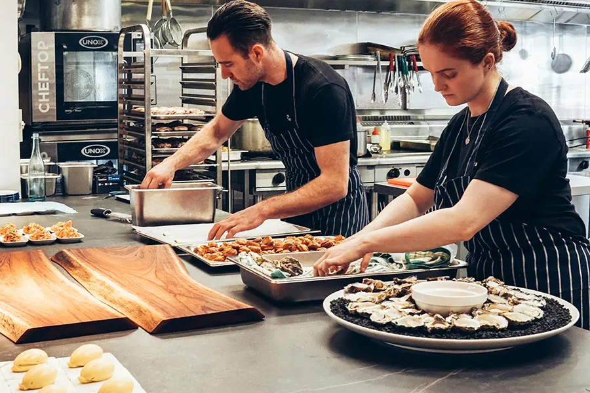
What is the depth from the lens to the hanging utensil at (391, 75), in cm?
645.7
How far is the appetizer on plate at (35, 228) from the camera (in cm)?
270.3
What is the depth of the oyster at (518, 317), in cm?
142.2
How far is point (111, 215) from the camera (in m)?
3.160
